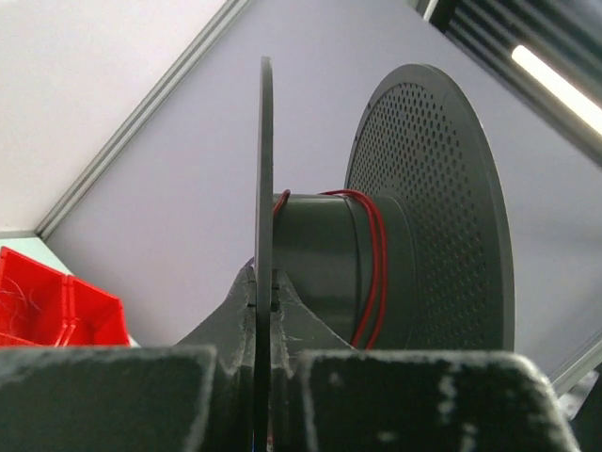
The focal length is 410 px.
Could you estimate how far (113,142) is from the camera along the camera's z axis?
913 millimetres

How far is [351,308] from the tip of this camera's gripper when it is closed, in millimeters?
39

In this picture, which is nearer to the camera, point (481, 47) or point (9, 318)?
point (9, 318)

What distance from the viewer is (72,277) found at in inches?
28.51

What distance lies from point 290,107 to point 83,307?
1.972 ft

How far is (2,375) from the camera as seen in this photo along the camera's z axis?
3.1 cm

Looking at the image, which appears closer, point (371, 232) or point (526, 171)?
point (371, 232)

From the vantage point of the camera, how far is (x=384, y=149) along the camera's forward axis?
0.185 meters

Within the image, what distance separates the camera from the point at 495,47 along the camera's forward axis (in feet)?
8.976

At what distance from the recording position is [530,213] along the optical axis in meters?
0.864

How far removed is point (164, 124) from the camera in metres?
0.926

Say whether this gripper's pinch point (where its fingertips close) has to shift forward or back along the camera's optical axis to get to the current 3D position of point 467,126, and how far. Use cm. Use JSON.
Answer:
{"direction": "back", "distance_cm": 2.2}

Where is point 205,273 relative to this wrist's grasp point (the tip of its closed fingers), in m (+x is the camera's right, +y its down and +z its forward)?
(-0.207, 0.090, 0.767)

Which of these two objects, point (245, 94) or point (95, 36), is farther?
point (245, 94)

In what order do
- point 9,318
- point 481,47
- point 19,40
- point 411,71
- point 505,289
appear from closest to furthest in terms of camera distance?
point 505,289
point 411,71
point 19,40
point 9,318
point 481,47

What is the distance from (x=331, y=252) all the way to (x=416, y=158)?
48 millimetres

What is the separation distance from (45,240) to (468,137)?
1059 mm

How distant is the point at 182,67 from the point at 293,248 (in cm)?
87.3

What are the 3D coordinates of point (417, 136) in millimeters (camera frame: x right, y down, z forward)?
(43, -34, 156)

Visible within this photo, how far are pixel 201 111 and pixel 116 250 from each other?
385mm

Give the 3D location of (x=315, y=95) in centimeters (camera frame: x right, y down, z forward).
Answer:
(3.0, -28.8, 89.9)

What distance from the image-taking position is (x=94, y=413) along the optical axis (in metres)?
0.030

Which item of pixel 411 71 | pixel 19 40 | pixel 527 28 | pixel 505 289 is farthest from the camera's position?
pixel 527 28

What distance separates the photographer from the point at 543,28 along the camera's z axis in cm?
232.7

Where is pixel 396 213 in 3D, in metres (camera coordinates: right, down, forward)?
(0.038, -0.005, 0.168)

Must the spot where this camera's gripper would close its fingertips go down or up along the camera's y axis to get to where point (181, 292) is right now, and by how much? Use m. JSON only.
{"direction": "down", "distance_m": 0.135}

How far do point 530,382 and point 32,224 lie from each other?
1.084 metres
